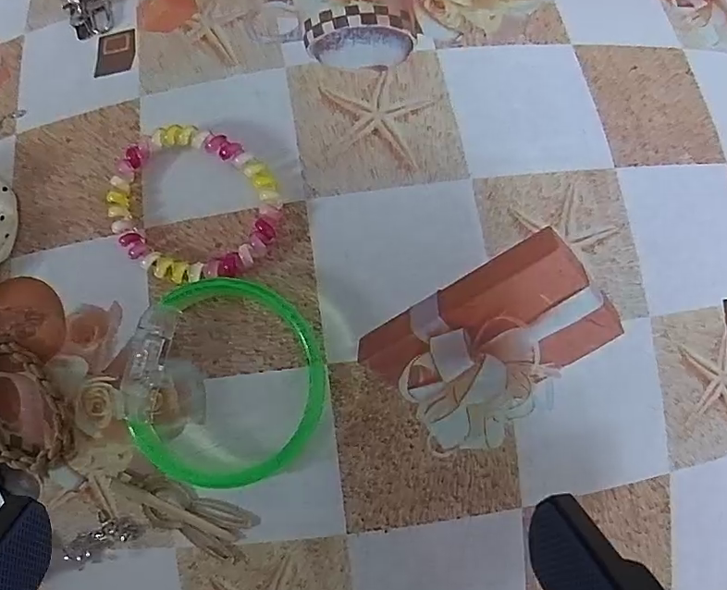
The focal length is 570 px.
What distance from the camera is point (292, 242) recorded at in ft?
0.721

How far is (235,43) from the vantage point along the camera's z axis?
0.238 meters

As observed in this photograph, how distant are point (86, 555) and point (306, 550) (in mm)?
91

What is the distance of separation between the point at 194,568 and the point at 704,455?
21.4 centimetres

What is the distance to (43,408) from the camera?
206 mm

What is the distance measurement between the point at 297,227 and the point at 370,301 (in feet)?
0.134

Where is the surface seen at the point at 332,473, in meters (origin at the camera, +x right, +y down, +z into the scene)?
(-0.011, 0.066, 0.203)

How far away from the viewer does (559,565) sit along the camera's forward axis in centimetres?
9.2

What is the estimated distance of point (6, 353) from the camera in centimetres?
20.6

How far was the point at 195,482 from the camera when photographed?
0.188m

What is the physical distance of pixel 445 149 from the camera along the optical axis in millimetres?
228

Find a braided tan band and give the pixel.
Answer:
(18,403)

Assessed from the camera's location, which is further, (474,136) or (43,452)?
(474,136)

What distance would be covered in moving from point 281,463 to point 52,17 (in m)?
0.253

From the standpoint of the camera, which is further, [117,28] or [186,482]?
[117,28]

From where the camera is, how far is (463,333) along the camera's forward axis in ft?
0.701

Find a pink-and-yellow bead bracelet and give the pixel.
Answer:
(201,263)

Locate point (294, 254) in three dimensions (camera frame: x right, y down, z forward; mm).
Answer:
(-26, -16, 219)

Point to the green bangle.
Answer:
(293, 440)
